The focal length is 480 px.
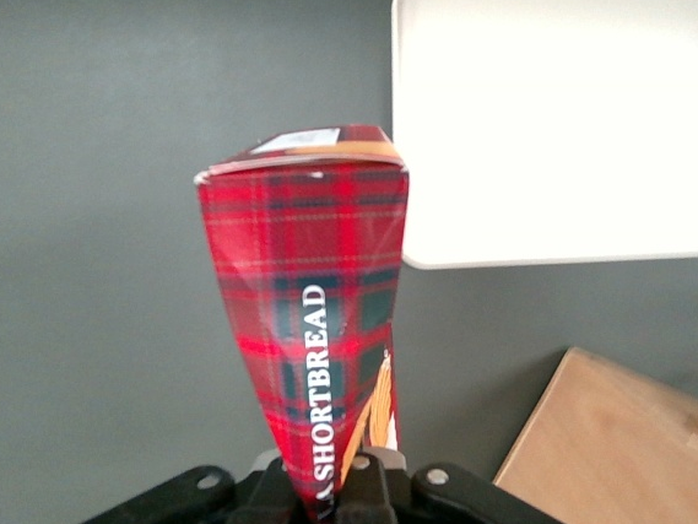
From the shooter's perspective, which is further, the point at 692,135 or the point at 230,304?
the point at 692,135

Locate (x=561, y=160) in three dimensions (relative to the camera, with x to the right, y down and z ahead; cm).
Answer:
(20.7, -9.9, 45.6)

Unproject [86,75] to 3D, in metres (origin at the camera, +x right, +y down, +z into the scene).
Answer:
(-0.226, -0.161, 0.421)

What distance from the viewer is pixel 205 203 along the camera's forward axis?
8.9 centimetres

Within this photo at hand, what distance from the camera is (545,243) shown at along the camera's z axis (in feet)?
1.56

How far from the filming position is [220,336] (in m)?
0.49

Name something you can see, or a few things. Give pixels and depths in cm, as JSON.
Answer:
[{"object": "box", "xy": [310, 312], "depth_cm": 8.8}, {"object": "tray", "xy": [572, 117], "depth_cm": 44.7}]

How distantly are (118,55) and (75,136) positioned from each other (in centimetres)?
8.1

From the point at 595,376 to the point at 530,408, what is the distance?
0.10 metres

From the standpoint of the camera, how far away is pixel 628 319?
504 mm

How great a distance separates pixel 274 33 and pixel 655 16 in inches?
13.72

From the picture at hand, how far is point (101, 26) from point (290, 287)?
0.43m

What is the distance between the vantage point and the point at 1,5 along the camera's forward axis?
1.331 feet

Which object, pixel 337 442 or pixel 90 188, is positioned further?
pixel 90 188

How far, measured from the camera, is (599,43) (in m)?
0.43

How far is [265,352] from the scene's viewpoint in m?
0.09

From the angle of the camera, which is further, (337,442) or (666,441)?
(666,441)

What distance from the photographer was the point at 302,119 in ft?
1.44
